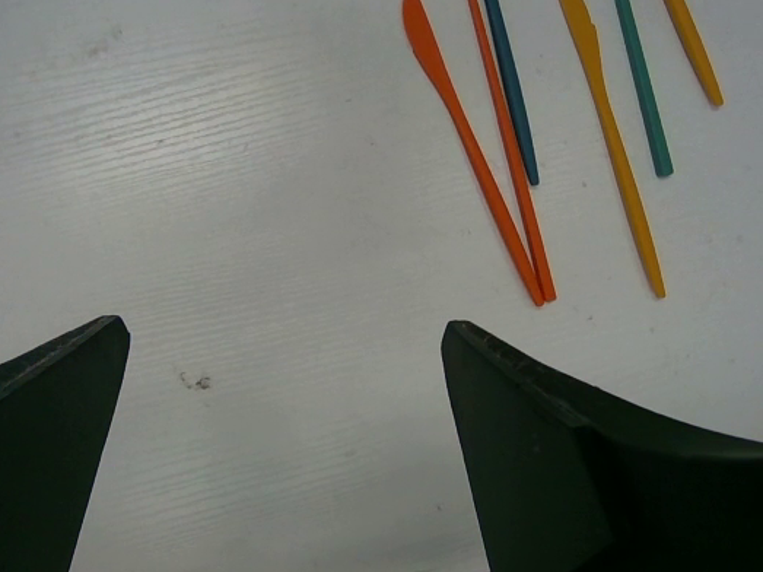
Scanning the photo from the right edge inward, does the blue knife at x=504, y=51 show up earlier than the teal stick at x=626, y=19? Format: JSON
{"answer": "no"}
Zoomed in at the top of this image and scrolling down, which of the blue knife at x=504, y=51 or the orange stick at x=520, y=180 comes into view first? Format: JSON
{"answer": "the blue knife"}
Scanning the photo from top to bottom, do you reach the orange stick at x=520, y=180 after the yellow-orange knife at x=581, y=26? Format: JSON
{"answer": "yes"}
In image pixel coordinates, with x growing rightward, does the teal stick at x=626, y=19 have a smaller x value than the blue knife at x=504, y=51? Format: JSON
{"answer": "no"}
